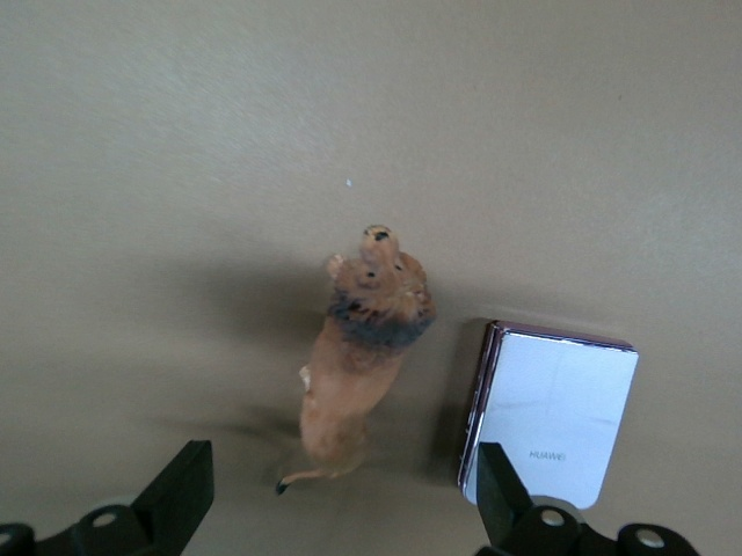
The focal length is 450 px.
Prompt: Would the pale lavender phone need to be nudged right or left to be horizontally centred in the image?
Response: left

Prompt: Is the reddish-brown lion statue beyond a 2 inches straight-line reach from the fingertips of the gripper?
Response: nope

